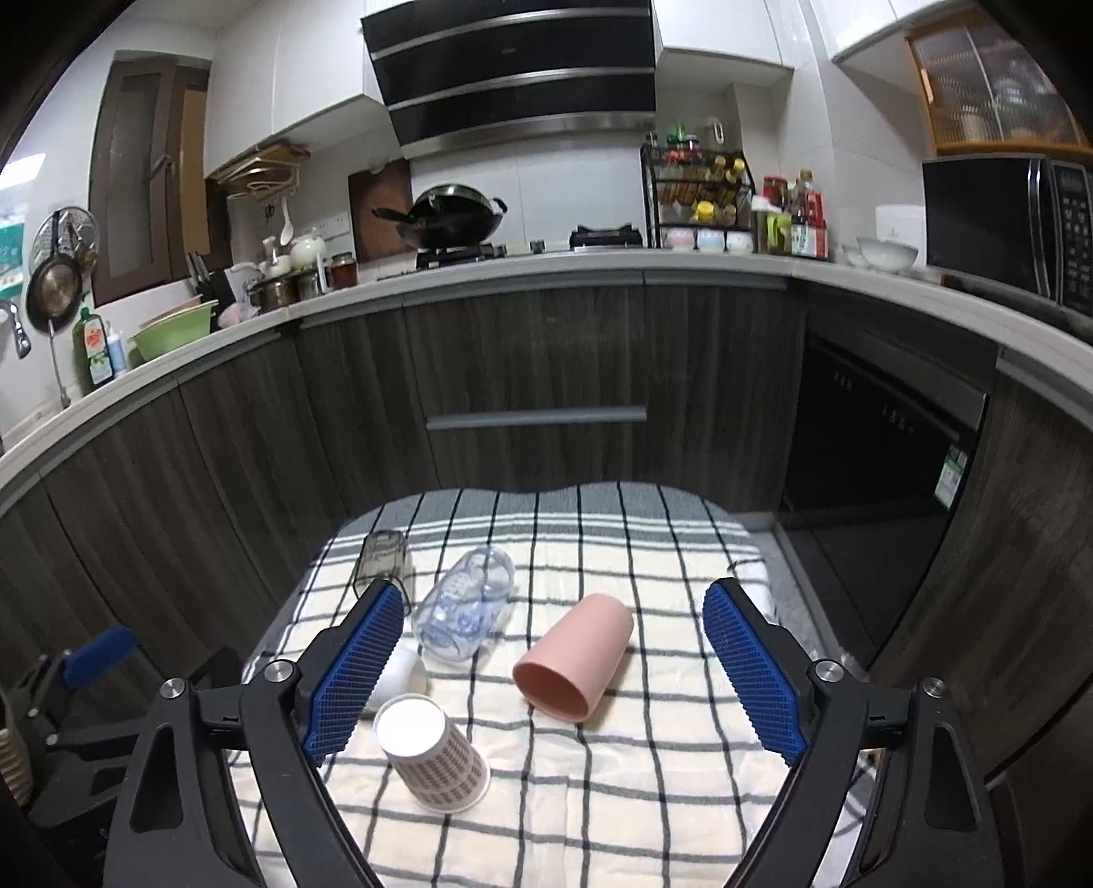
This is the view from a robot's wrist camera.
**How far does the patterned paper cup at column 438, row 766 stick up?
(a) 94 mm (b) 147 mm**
(a) 94 mm

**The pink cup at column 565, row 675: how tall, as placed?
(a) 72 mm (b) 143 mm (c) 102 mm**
(a) 72 mm

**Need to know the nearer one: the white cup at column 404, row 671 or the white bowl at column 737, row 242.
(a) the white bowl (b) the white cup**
(b) the white cup

